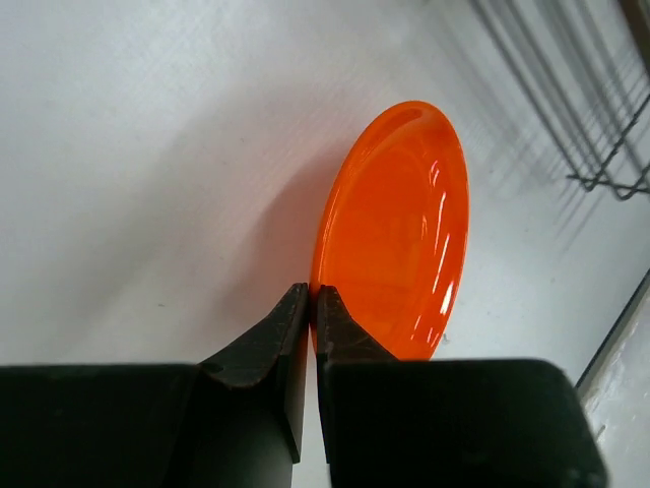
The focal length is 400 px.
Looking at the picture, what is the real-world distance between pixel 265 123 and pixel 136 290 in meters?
0.11

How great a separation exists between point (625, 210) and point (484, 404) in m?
0.43

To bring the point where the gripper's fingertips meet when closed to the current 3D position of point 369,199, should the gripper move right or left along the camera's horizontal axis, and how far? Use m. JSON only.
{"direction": "right", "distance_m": 0.024}

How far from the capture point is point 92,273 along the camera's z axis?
190 millimetres

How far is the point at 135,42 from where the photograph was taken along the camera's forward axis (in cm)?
18.0

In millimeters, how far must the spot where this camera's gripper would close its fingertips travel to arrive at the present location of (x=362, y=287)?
36

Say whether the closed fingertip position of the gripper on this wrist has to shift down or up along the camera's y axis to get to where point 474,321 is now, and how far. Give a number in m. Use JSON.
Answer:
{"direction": "down", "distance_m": 0.040}

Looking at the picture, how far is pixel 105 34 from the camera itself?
6.86 inches

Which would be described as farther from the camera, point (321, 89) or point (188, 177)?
point (321, 89)

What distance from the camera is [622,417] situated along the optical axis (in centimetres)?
42.6

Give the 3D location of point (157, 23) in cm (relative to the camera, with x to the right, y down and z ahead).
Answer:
(-7.9, -10.4, 18.2)

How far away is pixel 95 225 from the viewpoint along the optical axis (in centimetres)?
18.7

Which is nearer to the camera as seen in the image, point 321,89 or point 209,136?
point 209,136

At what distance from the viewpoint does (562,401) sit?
0.104ft

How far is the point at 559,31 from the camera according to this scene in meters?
0.28

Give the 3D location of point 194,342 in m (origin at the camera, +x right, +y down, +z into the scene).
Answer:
(-0.073, 0.051, 0.217)

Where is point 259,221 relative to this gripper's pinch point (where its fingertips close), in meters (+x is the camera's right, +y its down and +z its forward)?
(-0.032, -0.032, 0.071)

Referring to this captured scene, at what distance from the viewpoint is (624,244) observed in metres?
0.38

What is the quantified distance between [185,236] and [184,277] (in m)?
0.02

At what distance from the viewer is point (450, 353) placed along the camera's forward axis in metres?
0.30

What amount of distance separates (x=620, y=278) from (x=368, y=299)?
332 millimetres

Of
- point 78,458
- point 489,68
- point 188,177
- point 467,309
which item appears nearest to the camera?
point 78,458

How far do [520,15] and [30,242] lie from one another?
32.2 centimetres

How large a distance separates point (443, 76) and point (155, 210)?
19.2 cm

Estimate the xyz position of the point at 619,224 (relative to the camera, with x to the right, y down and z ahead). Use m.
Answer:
(0.270, -0.024, 0.365)

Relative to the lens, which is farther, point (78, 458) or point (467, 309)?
point (467, 309)

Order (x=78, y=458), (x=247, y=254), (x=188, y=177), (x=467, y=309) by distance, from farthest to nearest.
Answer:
1. (x=467, y=309)
2. (x=247, y=254)
3. (x=188, y=177)
4. (x=78, y=458)
